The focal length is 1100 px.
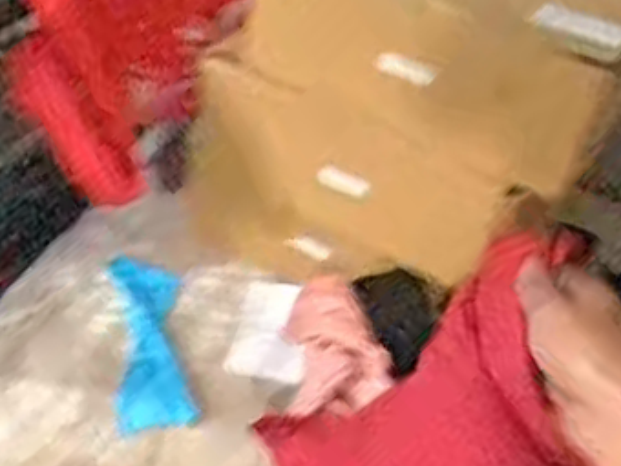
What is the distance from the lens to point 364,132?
2.619 ft

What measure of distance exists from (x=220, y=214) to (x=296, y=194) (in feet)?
0.49

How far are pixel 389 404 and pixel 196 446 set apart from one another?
14.9 cm

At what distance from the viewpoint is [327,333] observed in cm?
82.3

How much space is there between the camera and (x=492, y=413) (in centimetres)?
69.5

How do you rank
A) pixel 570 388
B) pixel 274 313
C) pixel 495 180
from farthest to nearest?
pixel 274 313 → pixel 495 180 → pixel 570 388

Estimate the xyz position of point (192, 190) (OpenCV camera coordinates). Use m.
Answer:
(-0.106, -0.037, 0.993)

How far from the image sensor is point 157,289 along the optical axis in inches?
35.58

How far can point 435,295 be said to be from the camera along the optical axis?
841 mm

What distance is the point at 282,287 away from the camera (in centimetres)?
89.1

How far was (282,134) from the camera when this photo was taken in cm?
84.0

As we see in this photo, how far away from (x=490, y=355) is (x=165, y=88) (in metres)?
0.40

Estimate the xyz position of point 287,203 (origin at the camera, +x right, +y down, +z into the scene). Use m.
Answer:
(-0.019, -0.022, 0.873)

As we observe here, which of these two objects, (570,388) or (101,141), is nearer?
(570,388)

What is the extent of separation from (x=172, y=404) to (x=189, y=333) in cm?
6.7

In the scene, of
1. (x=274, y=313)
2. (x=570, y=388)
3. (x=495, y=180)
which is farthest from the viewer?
(x=274, y=313)

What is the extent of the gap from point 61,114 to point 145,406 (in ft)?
0.75

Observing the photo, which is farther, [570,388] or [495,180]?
[495,180]

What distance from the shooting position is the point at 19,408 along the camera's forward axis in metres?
0.77

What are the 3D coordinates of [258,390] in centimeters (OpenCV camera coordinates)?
(-3.9, 11.7, 81.7)

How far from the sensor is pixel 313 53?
79.2cm

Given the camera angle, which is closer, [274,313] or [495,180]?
[495,180]

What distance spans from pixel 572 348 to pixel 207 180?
1.563ft
